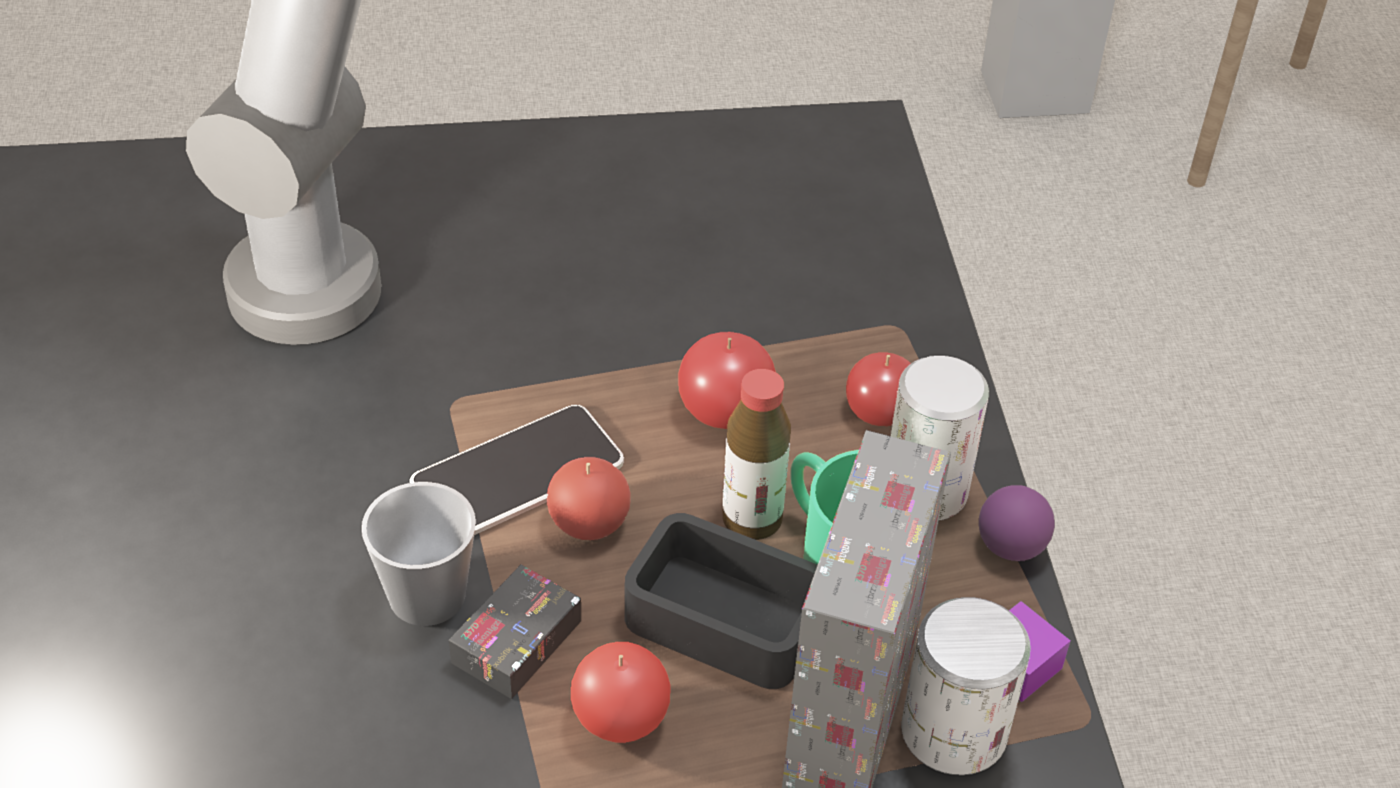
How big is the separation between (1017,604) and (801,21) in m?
1.913

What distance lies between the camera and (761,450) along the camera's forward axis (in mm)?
1347

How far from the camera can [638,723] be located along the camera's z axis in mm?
1256

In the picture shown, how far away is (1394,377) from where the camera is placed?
255.3 centimetres

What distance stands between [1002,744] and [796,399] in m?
0.367

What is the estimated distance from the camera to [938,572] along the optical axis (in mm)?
1404

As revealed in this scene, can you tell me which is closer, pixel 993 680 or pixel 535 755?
pixel 993 680

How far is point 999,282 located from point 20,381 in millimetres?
1517

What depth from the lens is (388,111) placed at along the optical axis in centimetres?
289.4

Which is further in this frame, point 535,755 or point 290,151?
point 290,151

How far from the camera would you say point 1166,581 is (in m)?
2.294

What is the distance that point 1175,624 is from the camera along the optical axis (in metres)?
2.248

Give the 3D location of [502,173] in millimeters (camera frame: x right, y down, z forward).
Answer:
(-181, -203, 1714)

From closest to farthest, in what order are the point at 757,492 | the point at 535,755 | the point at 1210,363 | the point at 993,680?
the point at 993,680, the point at 535,755, the point at 757,492, the point at 1210,363

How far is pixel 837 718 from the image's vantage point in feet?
3.877

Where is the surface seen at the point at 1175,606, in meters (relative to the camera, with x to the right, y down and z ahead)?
(0.578, 0.258, 2.267)

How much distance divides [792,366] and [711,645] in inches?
12.34
